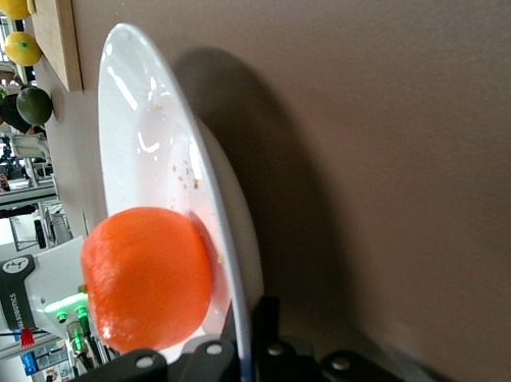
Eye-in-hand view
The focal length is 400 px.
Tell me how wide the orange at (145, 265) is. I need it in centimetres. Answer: It measures about 5.5 centimetres.
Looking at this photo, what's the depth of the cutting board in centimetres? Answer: Maybe 47.1 centimetres.
